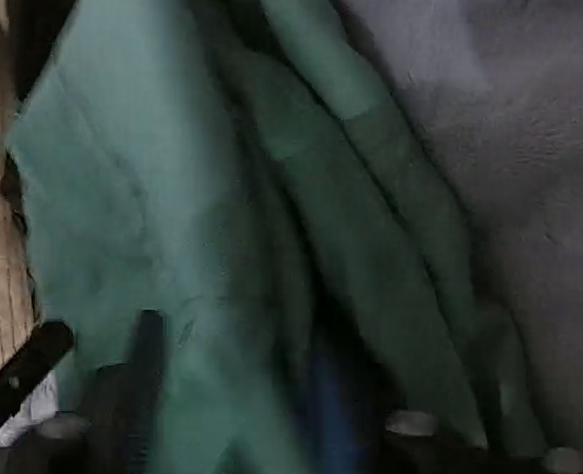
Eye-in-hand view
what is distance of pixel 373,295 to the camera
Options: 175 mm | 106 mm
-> 106 mm
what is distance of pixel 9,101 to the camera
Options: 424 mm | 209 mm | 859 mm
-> 424 mm
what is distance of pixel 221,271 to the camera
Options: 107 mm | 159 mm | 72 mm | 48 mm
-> 107 mm
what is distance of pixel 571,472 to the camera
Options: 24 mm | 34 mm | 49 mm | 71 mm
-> 71 mm
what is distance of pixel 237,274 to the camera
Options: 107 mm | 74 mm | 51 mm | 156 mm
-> 107 mm
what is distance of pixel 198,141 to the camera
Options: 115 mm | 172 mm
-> 115 mm
